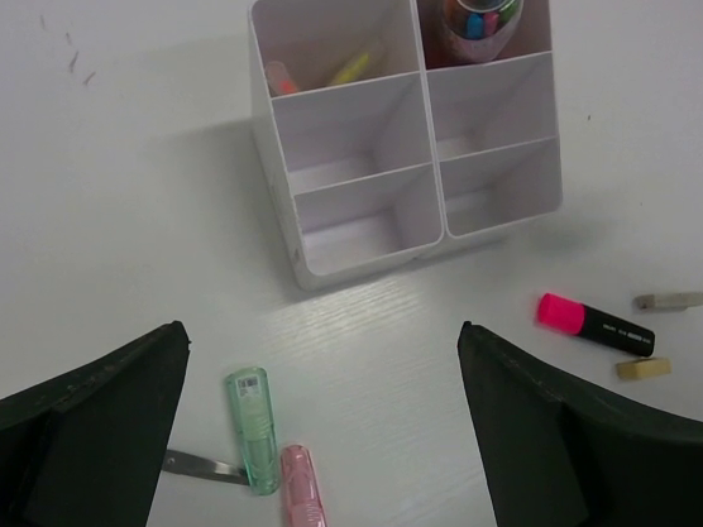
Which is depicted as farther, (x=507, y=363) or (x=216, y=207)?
(x=216, y=207)

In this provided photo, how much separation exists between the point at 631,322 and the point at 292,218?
1.026ft

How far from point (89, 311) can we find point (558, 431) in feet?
1.10

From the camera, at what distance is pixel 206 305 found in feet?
1.17

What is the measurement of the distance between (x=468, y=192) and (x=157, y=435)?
1.131 ft

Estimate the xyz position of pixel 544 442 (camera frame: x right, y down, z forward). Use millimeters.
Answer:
(35, 32, 89)

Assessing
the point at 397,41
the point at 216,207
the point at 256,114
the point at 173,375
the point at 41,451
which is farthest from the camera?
the point at 216,207

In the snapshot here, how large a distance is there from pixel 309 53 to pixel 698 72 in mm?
428

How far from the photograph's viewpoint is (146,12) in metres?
0.40

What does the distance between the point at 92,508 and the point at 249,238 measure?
11.40 inches

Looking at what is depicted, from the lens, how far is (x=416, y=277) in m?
0.39

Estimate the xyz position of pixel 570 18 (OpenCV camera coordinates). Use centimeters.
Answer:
(21.5, -24.0, 48.8)

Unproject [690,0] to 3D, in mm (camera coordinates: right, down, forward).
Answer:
(358, -277, 529)

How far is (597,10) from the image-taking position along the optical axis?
0.50 meters

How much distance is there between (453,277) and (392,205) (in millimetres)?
77

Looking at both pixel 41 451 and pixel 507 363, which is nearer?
pixel 41 451

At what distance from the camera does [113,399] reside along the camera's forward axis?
10.0 cm

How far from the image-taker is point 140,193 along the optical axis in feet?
1.19

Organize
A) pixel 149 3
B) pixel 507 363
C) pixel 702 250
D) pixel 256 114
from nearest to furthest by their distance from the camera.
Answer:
1. pixel 507 363
2. pixel 256 114
3. pixel 149 3
4. pixel 702 250

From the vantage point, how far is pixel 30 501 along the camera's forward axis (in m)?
0.07

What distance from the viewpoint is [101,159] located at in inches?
14.26

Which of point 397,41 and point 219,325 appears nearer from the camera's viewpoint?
point 397,41

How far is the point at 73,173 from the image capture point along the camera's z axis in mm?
356
